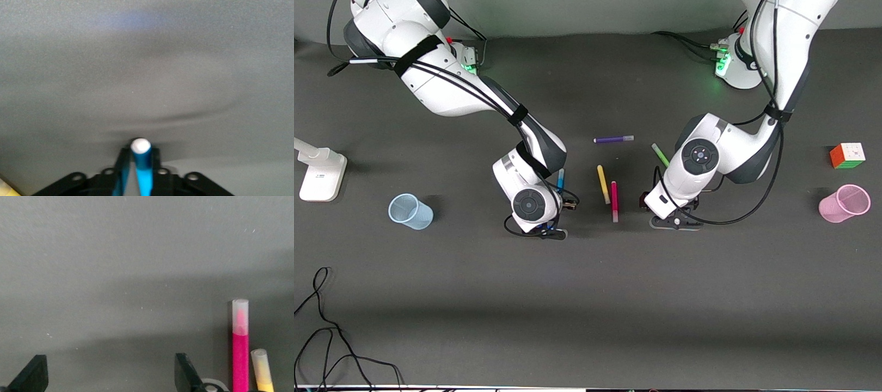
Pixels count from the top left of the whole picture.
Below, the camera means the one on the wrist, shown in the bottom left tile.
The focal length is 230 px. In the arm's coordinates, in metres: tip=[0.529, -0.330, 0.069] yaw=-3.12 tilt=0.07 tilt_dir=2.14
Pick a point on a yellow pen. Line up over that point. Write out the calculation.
Yellow pen: pixel (261, 366)
Spot straight below the gripper: (114, 331)
Offset right in the picture ≈ 0.158 m
Offset up in the picture ≈ -0.041 m
Picture right, in the arm's axes = (cos(yaw), sin(yaw)) = (cos(-3.12), sin(-3.12)) = (-1.000, -0.022)
Picture up, in the arm's axes = (-sin(yaw), cos(yaw)) = (0.022, -1.000)
Move = offset right × picture right + offset up × picture up = 0.158 × (-1.000, -0.022) + (-0.041) × (0.022, -1.000) = (-0.159, 0.038) m
Goal = tip + move = (0.529, -0.330) + (-0.159, 0.038) = (0.370, -0.292) m
Distance to move = √((-0.159)² + 0.038²) = 0.163 m
Already lined up (within 0.02 m)? 0.163 ≥ 0.02, so no
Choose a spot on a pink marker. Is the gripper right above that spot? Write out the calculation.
Pink marker: pixel (240, 354)
Spot straight below the gripper: (114, 331)
Offset right in the picture ≈ 0.133 m
Offset up in the picture ≈ -0.027 m
Picture right, in the arm's axes = (cos(yaw), sin(yaw)) = (cos(-3.12), sin(-3.12)) = (-1.000, -0.022)
Picture up, in the arm's axes = (-sin(yaw), cos(yaw)) = (0.022, -1.000)
Move = offset right × picture right + offset up × picture up = 0.133 × (-1.000, -0.022) + (-0.027) × (0.022, -1.000) = (-0.134, 0.024) m
Goal = tip + move = (0.529, -0.330) + (-0.134, 0.024) = (0.395, -0.306) m
Distance to move = √((-0.134)² + 0.024²) = 0.136 m
Lined up (within 0.02 m)? 0.136 ≥ 0.02, so no
